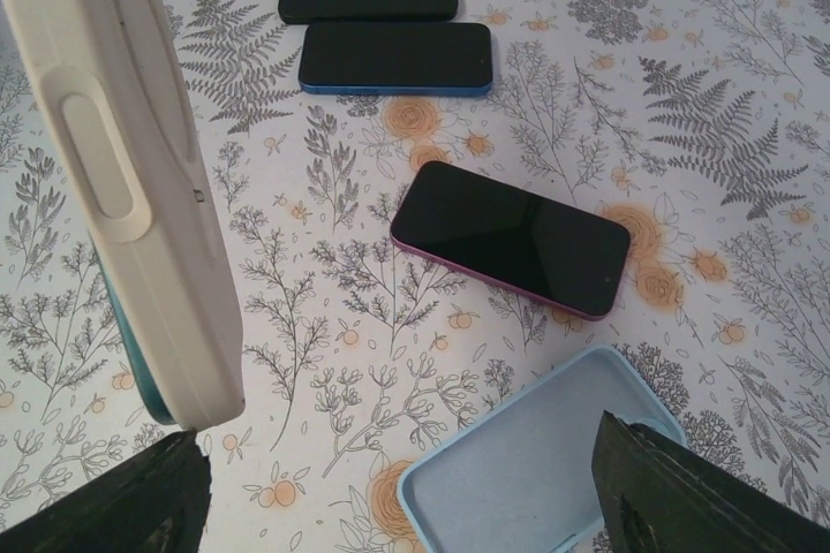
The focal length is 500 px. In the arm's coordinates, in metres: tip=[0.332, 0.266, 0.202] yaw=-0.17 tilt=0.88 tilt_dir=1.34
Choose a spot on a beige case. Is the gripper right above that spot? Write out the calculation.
Beige case: pixel (96, 43)
Going straight down, the gripper lands at: (392, 492)
Offset right in the image ≈ -0.051 m
Offset up in the image ≈ 0.055 m
Image right, in the arm's axes = (cos(yaw), sin(yaw)) = (cos(-0.17), sin(-0.17)) = (0.986, -0.169)
Image up, in the arm's axes = (-sin(yaw), cos(yaw)) = (0.169, 0.986)
Move = offset right × image right + offset up × image up = -0.051 × (0.986, -0.169) + 0.055 × (0.169, 0.986) = (-0.041, 0.063) m
Goal = tip + move = (0.332, 0.266) + (-0.041, 0.063) = (0.291, 0.329) m
Length of the move = √((-0.041)² + 0.063²) = 0.075 m
Lined up (within 0.02 m)? 0.075 ≥ 0.02, so no
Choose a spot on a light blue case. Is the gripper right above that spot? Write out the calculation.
Light blue case: pixel (496, 494)
Going straight down, the gripper lands at: (392, 492)
Offset right in the image ≈ 0.056 m
Offset up in the image ≈ -0.001 m
Image right, in the arm's axes = (cos(yaw), sin(yaw)) = (cos(-0.17), sin(-0.17)) = (0.986, -0.169)
Image up, in the arm's axes = (-sin(yaw), cos(yaw)) = (0.169, 0.986)
Move = offset right × image right + offset up × image up = 0.056 × (0.986, -0.169) + (-0.001) × (0.169, 0.986) = (0.055, -0.010) m
Goal = tip + move = (0.332, 0.266) + (0.055, -0.010) = (0.387, 0.256) m
Length of the move = √(0.055² + (-0.010)²) = 0.056 m
Lined up (within 0.02 m)? 0.056 ≥ 0.02, so no
